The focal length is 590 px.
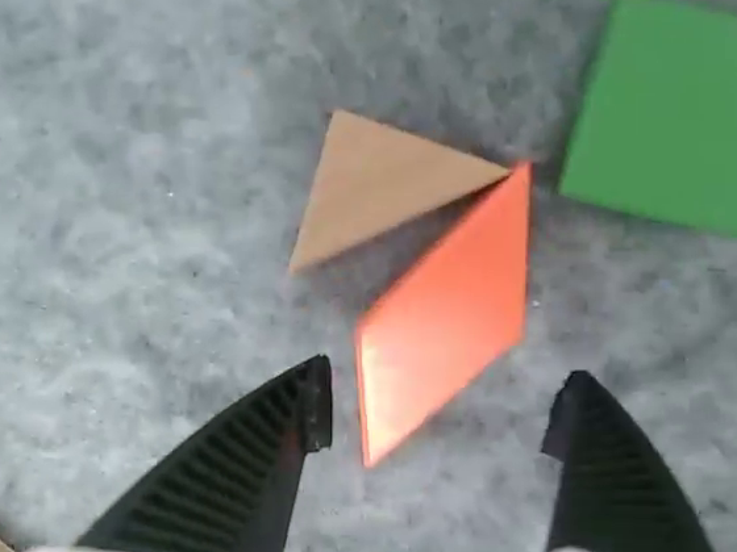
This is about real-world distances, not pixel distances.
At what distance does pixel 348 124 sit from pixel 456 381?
2.21 inches

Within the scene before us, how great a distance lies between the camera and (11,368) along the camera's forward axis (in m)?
0.148

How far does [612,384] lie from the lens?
0.435ft

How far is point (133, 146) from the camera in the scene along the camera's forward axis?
0.420ft

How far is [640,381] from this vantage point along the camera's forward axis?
0.432 ft

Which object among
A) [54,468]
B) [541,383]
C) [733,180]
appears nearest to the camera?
[733,180]

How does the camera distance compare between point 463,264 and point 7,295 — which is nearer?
point 463,264

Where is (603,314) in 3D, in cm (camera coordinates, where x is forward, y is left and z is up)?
(12.8, -5.1, -0.8)

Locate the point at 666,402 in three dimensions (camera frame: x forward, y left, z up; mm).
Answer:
(132, -67, -28)

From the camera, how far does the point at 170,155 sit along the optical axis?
5.03 inches

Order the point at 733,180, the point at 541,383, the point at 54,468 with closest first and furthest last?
the point at 733,180
the point at 541,383
the point at 54,468

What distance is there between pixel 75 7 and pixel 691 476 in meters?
0.169

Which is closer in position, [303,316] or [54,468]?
[303,316]

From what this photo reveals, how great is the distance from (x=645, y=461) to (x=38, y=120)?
0.136 m

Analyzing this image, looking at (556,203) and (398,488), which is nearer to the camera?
(556,203)

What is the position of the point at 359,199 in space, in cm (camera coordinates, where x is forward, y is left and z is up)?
(12.1, 0.2, 1.6)

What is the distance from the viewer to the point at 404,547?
151 millimetres

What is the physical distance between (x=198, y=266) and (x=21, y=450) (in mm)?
73

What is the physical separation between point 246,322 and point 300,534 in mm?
59

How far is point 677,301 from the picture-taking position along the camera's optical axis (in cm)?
12.6

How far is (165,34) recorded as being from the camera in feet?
0.397

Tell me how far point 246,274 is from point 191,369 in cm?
2.9

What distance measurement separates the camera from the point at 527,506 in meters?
0.144
